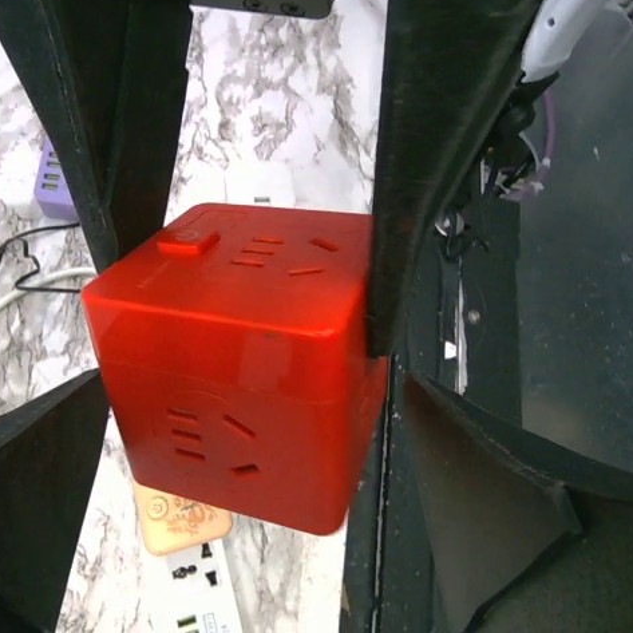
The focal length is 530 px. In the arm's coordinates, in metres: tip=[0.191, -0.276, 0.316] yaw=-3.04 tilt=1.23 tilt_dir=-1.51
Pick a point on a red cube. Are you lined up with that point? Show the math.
Red cube: at (245, 388)
Going straight down, the gripper lands at: (254, 384)
Gap right in the picture ≈ -0.005 m
Gap up in the picture ≈ -0.010 m
Picture right, in the arm's axes = (cos(yaw), sin(yaw)) = (cos(-3.04), sin(-3.04)) = (-0.995, -0.101)
Picture up, in the arm's axes = (-sin(yaw), cos(yaw)) = (0.101, -0.995)
Move = gap right * picture right + gap up * picture up = -0.005 * (-0.995, -0.101) + (-0.010) * (0.101, -0.995) = (0.004, 0.010) m
Goal = tip + move = (0.191, -0.276) + (0.004, 0.010) = (0.195, -0.266) m
Distance to move = sqrt(0.004^2 + 0.010^2) = 0.011 m
Lined up (within 0.02 m)? 0.011 < 0.02, so yes
